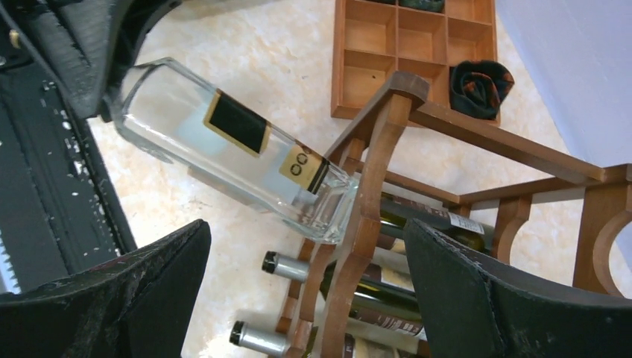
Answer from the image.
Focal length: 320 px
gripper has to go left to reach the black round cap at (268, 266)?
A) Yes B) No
A)

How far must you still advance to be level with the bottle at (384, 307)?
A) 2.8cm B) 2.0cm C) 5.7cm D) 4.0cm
C)

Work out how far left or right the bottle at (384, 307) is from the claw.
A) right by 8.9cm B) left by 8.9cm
A)

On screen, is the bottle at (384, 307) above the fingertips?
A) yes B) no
B)

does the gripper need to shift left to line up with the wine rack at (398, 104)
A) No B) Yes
A)

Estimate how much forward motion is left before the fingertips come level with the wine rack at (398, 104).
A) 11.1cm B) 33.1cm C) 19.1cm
A)

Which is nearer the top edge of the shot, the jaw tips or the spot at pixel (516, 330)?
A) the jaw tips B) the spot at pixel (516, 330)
A)

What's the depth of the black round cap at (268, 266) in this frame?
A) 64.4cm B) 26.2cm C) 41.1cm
C)

